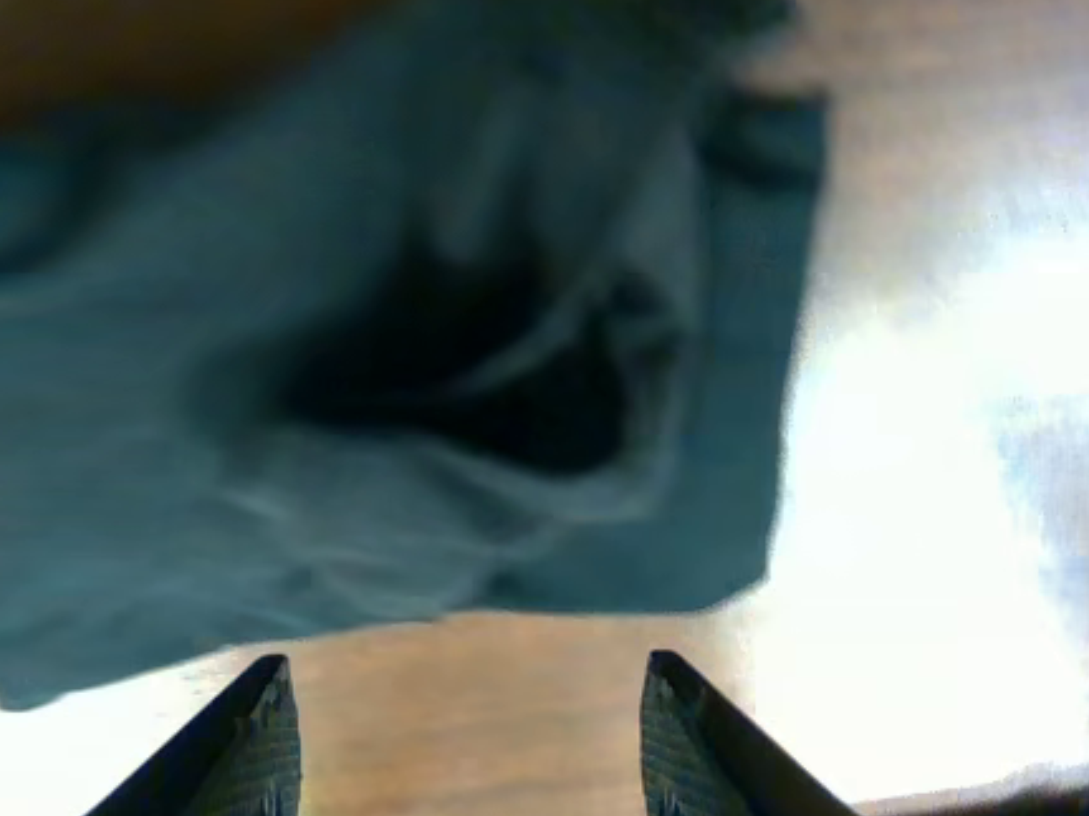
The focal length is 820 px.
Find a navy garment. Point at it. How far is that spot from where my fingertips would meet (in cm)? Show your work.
Where the fingertips would meet: at (466, 696), depth ~ 9.5 cm
Navy garment: at (317, 357), depth ~ 21.4 cm
Ahead = object depth - fingertip depth = 21.4 - 9.5 = 11.9 cm
Right of the fingertips ~ -4.0 cm
Down from the fingertips ~ -4.6 cm
Distance = sqrt(ahead**2 + right**2 + down**2) = sqrt(11.9**2 + (-4.0)**2 + (-4.6)**2) = 13.4 cm
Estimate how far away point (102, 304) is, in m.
0.20
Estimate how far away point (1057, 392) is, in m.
0.26
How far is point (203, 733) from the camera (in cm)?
7.3
